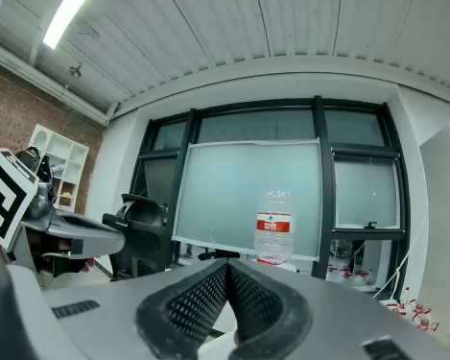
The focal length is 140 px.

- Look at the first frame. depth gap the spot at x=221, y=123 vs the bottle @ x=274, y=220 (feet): 4
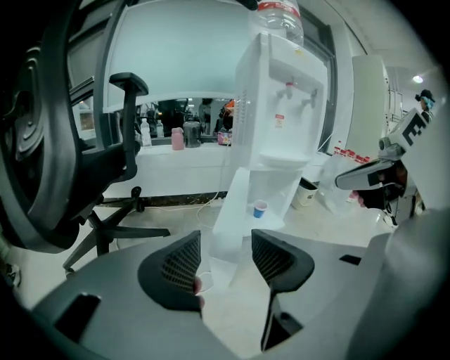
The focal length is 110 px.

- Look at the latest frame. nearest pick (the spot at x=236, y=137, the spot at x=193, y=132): spot at x=236, y=137
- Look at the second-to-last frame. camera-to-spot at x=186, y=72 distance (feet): 5
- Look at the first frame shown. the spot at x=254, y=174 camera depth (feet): 5
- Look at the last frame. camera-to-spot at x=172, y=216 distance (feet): 2
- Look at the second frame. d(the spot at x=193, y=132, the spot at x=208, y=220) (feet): 2
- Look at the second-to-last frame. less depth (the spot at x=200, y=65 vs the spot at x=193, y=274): spot at x=193, y=274
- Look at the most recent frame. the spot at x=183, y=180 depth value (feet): 2
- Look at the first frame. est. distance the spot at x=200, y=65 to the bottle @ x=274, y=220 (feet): 6
